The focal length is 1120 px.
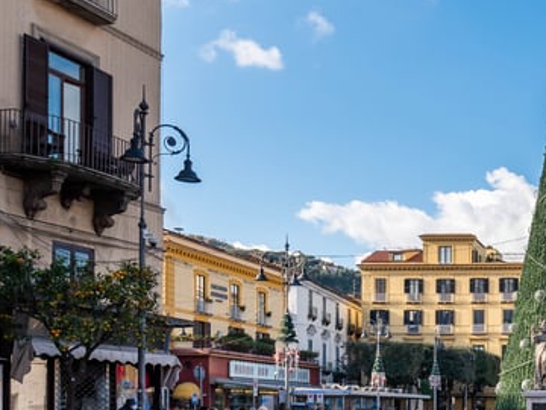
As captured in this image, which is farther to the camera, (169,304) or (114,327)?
(169,304)

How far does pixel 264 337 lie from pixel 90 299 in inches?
1754

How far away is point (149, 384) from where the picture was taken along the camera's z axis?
29754mm

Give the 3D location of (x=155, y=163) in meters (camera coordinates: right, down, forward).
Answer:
(-3.00, -1.06, 29.08)

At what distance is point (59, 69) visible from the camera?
1016 inches

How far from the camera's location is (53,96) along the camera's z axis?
25.5 meters

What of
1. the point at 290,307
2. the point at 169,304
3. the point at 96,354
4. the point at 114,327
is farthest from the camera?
the point at 290,307

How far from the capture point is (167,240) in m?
55.9

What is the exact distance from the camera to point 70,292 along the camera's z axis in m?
21.1

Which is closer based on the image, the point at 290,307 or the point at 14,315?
the point at 14,315

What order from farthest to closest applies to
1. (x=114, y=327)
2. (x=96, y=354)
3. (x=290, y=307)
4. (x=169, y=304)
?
(x=290, y=307) > (x=169, y=304) > (x=96, y=354) > (x=114, y=327)

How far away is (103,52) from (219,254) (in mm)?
35497

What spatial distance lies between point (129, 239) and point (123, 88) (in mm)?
3707

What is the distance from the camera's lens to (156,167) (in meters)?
29.2

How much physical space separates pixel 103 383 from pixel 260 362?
87.3ft

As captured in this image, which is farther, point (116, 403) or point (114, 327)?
point (116, 403)

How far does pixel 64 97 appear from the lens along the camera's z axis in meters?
25.8

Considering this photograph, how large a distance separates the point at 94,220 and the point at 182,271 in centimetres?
3186

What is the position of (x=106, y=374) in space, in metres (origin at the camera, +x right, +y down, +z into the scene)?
(-4.00, 4.09, 27.16)

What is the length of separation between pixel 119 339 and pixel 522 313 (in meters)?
35.6

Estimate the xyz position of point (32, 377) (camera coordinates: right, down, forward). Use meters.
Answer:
(-5.24, 3.77, 24.69)

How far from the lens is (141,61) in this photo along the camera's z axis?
2906 cm

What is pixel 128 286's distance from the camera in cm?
2199
